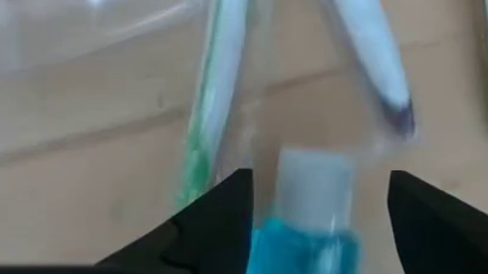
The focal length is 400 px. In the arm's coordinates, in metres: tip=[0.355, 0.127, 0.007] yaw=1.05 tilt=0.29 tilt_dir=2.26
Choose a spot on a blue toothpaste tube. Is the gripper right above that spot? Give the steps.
Blue toothpaste tube: at (298, 253)
Going straight down, the gripper lands at: (322, 185)
Error right in the picture ≈ -0.007 m
Error up in the picture ≈ -0.019 m
Picture right, in the arm's axes = (cos(yaw), sin(yaw)) = (cos(1.05), sin(1.05)) = (0.498, 0.867)
Picture up, in the arm's axes = (-sin(yaw), cos(yaw)) = (-0.867, 0.498)
Move = error right * picture right + error up * picture up = -0.007 * (0.498, 0.867) + (-0.019) * (-0.867, 0.498) = (0.013, -0.016) m
Goal = tip + move = (0.355, 0.127) + (0.013, -0.016) = (0.368, 0.111) m
Length of the move = sqrt(0.013^2 + (-0.016)^2) = 0.021 m
Lined up (within 0.02 m)? 0.021 >= 0.02, so no
